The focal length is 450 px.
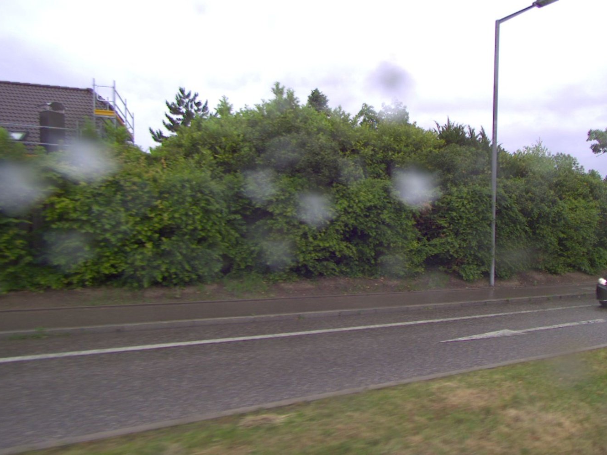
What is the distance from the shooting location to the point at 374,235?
1233 centimetres

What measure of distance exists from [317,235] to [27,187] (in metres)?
6.04

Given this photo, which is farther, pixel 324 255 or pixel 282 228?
pixel 324 255

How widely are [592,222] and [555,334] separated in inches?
476

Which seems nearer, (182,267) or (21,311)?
(21,311)

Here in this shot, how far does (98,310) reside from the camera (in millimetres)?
8941

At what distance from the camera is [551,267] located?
15.9m

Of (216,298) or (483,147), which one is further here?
(483,147)

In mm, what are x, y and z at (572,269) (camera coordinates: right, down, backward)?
(10643, 1576, -16732)

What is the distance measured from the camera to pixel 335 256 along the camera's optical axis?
12313 millimetres

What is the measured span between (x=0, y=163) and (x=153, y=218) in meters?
2.68

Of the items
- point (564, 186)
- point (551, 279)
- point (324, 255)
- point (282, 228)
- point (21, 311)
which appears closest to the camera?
point (21, 311)

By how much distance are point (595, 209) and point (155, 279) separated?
16805mm

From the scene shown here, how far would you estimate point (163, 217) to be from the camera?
31.8 ft

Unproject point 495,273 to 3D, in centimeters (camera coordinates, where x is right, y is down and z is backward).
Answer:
(646, 149, -1450)

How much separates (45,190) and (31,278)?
1.66 meters

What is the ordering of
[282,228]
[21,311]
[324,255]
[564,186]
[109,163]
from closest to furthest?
[21,311] < [109,163] < [282,228] < [324,255] < [564,186]

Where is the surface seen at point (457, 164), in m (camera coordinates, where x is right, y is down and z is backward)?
(4.99, -1.97, -14.17)

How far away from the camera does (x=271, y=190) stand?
11055 millimetres

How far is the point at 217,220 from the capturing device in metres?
10.6

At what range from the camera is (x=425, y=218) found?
13.6 m

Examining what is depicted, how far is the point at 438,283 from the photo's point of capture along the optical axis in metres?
12.9

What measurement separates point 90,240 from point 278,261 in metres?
4.09
